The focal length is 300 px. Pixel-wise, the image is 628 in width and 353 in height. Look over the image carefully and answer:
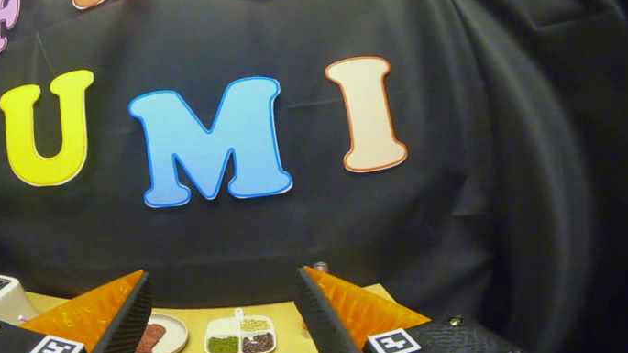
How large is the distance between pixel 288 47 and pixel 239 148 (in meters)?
0.28

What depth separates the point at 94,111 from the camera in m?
0.50

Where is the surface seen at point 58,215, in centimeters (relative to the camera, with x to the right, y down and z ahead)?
(-62.0, 13.4, 51.9)

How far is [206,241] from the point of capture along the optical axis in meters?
0.63

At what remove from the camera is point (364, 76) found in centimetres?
63.1

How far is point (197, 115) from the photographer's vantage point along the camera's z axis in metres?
0.56

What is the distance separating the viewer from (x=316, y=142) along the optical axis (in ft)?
2.11

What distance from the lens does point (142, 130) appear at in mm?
540

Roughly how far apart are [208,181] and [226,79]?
0.825ft

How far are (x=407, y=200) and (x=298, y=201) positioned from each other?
287mm

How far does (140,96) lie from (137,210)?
0.30 metres

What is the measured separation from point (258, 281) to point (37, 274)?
672 mm

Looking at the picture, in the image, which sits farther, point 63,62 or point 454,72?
point 454,72

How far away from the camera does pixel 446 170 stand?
74.1 centimetres

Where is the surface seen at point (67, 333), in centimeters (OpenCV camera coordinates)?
(-7.3, 6.4, 5.7)

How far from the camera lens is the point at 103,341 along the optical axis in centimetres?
6.1

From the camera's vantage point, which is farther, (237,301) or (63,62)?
(237,301)

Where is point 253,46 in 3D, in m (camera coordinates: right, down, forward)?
(-0.114, -0.317, 0.563)

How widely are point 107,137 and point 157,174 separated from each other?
15.5 cm

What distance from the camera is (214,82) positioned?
559mm
